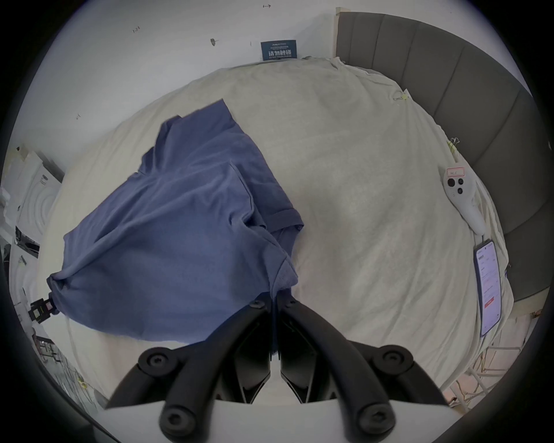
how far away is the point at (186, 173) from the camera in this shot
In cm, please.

Approx. 20.9 cm.

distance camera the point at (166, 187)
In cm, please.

Approx. 20.3 cm.

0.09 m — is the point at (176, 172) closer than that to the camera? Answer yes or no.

No.

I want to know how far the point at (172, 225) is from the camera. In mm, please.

Approx. 184 mm.

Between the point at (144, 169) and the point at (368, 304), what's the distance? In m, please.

Approx. 0.393 m.

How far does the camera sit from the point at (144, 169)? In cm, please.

Approx. 22.5 cm.

